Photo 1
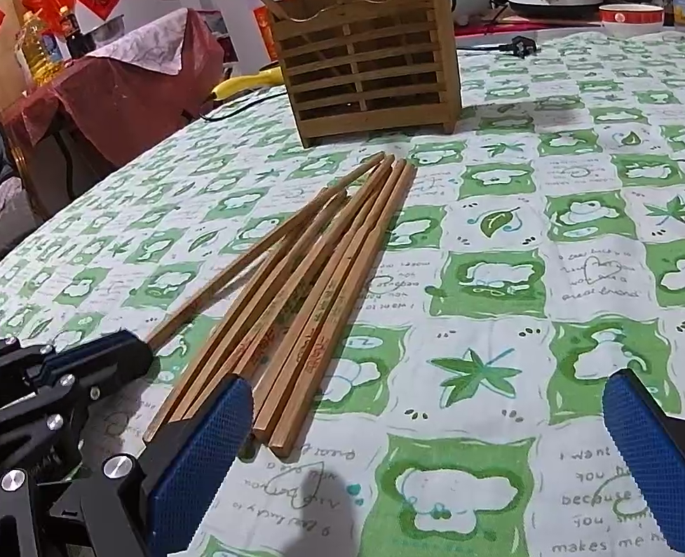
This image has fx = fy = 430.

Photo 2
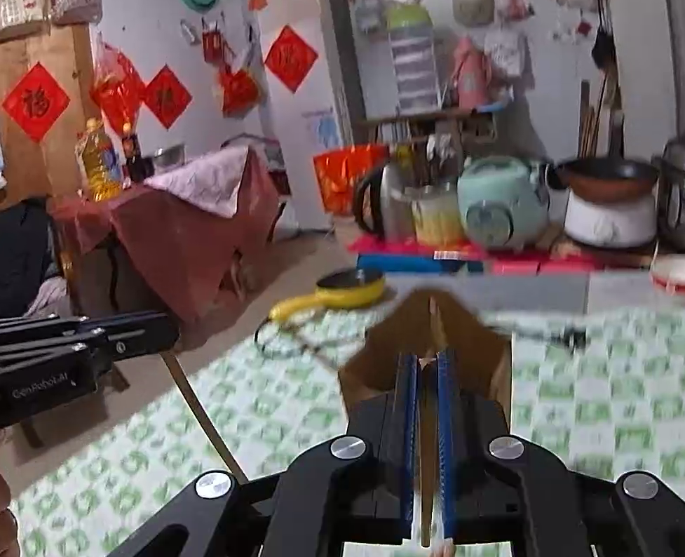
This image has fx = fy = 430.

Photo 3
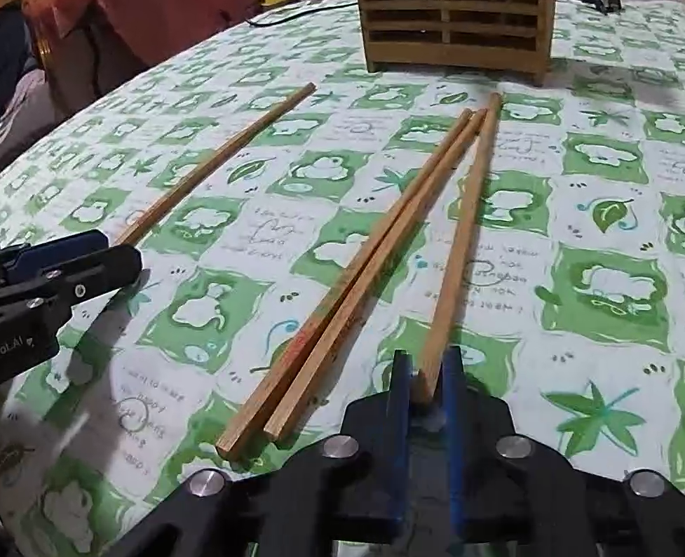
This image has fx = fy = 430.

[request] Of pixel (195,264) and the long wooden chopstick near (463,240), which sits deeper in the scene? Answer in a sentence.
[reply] For pixel (195,264) versus the long wooden chopstick near (463,240), the deeper object is pixel (195,264).
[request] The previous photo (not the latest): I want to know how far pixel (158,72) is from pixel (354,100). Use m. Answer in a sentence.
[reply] The distance of pixel (158,72) from pixel (354,100) is about 1.352 m.
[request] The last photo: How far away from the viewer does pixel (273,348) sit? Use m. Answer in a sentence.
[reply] As far as I can tell, pixel (273,348) is 0.146 m from the camera.
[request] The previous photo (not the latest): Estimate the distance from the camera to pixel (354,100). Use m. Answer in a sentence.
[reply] Pixel (354,100) has a depth from the camera of 2.599 m.
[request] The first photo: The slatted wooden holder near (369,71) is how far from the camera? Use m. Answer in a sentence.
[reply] From the lens, the slatted wooden holder near (369,71) is about 0.319 m away.
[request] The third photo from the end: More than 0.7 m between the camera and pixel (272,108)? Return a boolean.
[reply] false
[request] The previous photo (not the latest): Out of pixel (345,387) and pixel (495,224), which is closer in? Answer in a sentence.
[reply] Looking at pixel (345,387) and pixel (495,224), the camera sits closer to pixel (345,387).
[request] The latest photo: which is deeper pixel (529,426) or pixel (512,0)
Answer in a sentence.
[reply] Between pixel (512,0) and pixel (529,426), the one that lies farther from the camera is pixel (512,0).
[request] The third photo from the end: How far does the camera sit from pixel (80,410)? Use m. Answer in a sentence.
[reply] The image puts pixel (80,410) at a depth of 0.145 m.
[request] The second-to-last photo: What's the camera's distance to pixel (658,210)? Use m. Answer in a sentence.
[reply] The depth of pixel (658,210) is 0.785 m.
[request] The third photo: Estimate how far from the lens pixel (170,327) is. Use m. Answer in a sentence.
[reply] Pixel (170,327) is at a depth of 0.161 m.
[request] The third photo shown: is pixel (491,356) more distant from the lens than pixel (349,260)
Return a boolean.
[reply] false
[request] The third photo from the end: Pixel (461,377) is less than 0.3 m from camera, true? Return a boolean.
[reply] true
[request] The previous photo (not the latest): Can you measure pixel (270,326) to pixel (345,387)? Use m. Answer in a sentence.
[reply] Measured in 3D, the distance from pixel (270,326) to pixel (345,387) is 0.490 m.
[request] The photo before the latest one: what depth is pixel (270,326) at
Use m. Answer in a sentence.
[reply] Pixel (270,326) lies at roughly 0.852 m from the camera.
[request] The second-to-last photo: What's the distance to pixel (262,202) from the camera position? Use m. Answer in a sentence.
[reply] From the lens, pixel (262,202) is about 2.160 m away.
